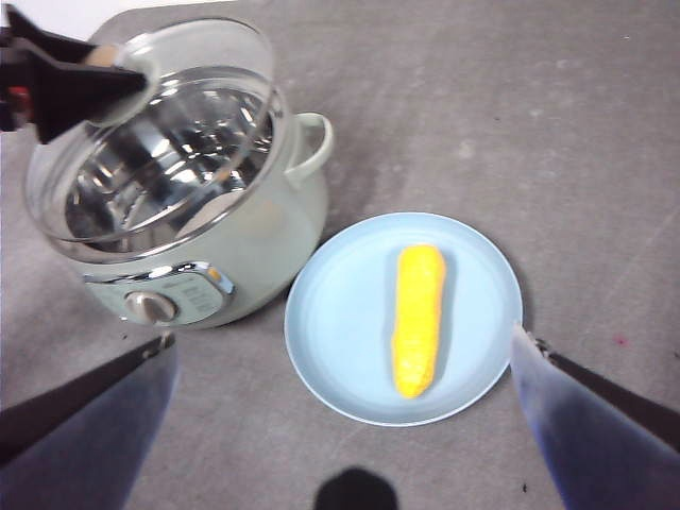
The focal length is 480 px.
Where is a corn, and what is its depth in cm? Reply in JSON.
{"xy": [417, 317], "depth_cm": 37.8}
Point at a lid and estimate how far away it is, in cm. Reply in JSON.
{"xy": [159, 129], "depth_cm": 49.8}
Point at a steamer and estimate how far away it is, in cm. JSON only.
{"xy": [244, 244], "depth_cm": 38.5}
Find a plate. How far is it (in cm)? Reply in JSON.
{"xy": [328, 308], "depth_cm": 44.2}
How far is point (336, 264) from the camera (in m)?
0.460
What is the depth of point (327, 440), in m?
0.378
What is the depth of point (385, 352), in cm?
40.4
